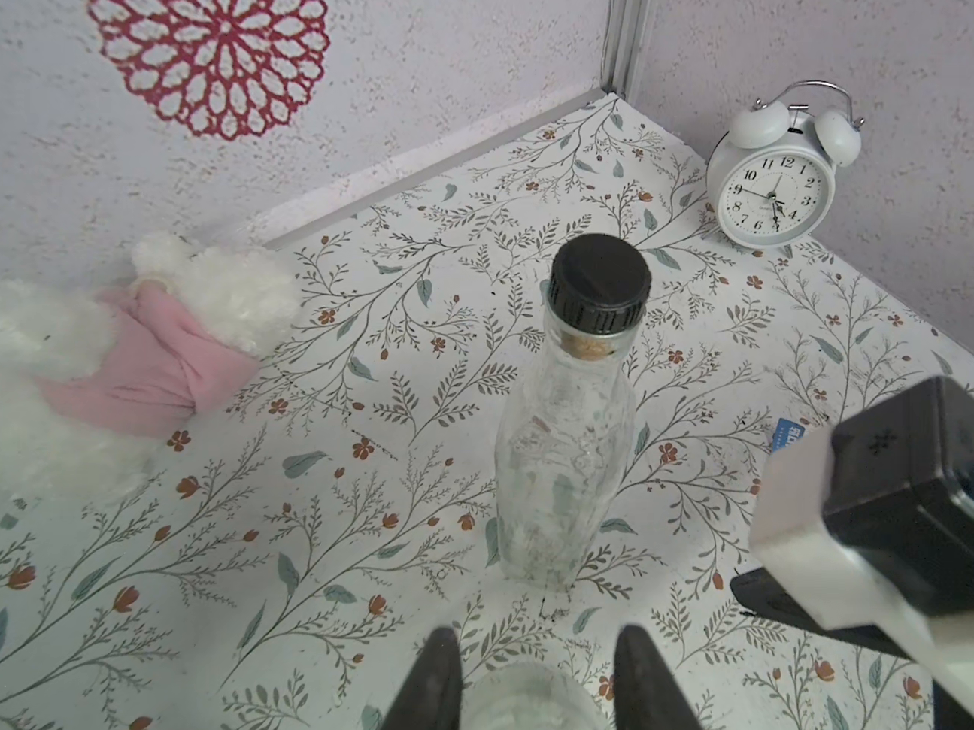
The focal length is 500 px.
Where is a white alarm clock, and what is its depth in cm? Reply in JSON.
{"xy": [778, 156], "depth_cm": 44.7}
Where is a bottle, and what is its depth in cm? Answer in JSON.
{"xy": [562, 444], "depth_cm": 19.6}
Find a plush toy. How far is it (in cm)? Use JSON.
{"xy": [92, 376], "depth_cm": 28.6}
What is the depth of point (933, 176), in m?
0.48
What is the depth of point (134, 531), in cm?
34.9
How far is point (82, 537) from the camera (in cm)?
34.5
